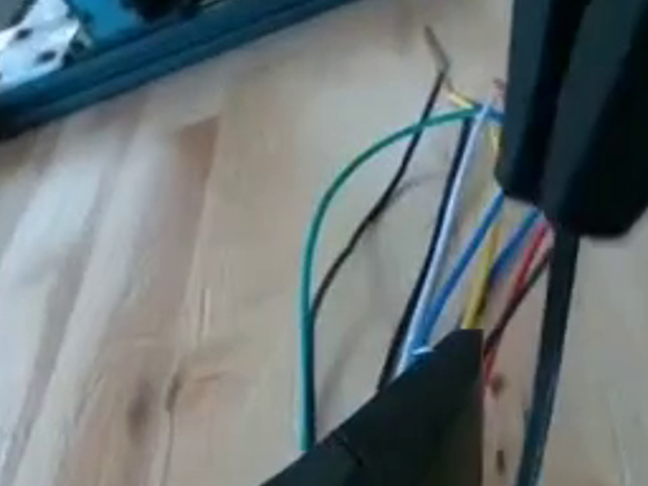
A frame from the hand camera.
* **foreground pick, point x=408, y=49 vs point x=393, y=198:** point x=393, y=198
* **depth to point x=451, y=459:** 70 millimeters
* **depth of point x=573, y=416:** 173 millimeters
